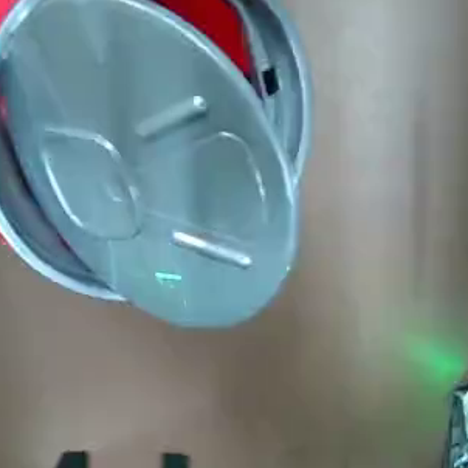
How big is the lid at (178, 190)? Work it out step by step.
Actual span ≈ 15.2 cm
Endpoints: (38, 7), (265, 304)
Span in the image = √((265 − 38)² + (304 − 7)²) = 374 px
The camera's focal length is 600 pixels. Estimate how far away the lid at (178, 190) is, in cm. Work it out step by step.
Depth = focal length × actual span / span in the image = 600 × 15.2 / 374 = 24.4 cm
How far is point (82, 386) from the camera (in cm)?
56.6
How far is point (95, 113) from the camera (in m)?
0.253
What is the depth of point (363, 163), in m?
0.575
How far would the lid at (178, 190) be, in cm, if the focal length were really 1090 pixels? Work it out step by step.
Depth = focal length × actual span / span in the image = 1090 × 15.2 / 374 = 44.3 cm
